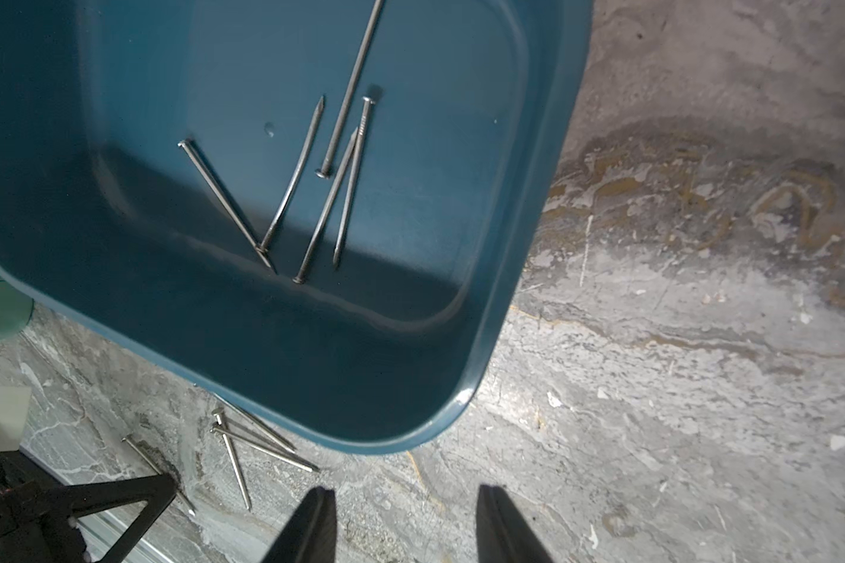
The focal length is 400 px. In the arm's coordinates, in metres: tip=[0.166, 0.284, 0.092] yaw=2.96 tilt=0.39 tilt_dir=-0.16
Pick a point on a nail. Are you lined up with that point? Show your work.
Nail: pixel (379, 2)
Spot straight below the gripper: (461, 407)
Error right in the image ≈ -0.052 m
Error up in the image ≈ 0.106 m
Image right, in the arm's axes = (cos(yaw), sin(yaw)) = (cos(2.96), sin(2.96)) = (-0.984, 0.181)
Image up, in the arm's axes = (-sin(yaw), cos(yaw)) = (-0.181, -0.984)
Move = error right · image right + error up · image up = -0.052 · (-0.984, 0.181) + 0.106 · (-0.181, -0.984) = (0.032, -0.114) m
Goal = tip + move = (0.166, 0.284) + (0.032, -0.114) = (0.198, 0.170) m
Length of the move = √(0.032² + (-0.114)²) = 0.118 m
Lined up (within 0.02 m)? 0.118 ≥ 0.02, so no
